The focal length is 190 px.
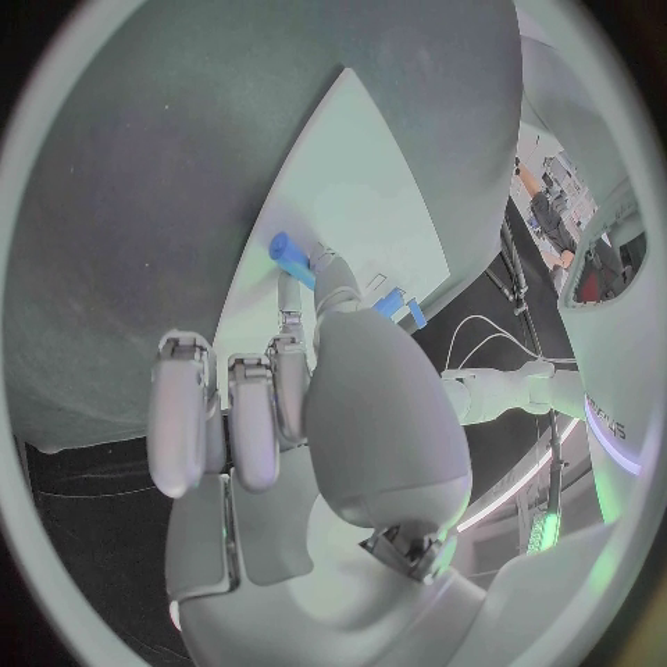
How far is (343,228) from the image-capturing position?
0.396 feet

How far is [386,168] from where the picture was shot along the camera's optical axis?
9.6 centimetres

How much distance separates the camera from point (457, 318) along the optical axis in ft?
2.066

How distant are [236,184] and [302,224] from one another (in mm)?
43

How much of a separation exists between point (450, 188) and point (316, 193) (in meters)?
0.139

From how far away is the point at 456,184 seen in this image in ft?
0.435

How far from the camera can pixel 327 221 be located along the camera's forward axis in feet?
0.361

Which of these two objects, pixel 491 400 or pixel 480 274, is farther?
pixel 480 274

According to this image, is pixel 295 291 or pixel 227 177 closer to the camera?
pixel 227 177

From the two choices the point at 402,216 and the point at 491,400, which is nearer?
the point at 402,216

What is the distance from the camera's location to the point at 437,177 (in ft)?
0.386

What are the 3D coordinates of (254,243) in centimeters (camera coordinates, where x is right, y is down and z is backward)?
(-4.1, -4.0, -9.8)

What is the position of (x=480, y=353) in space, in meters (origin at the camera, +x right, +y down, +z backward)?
(0.585, 0.065, -0.574)

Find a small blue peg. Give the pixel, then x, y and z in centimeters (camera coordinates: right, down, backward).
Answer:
(288,250), at (-2.2, -3.8, -10.2)

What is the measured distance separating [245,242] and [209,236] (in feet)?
0.070

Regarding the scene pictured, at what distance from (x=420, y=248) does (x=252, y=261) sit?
7.05 inches

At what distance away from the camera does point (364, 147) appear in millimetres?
80

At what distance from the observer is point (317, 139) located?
0.068m
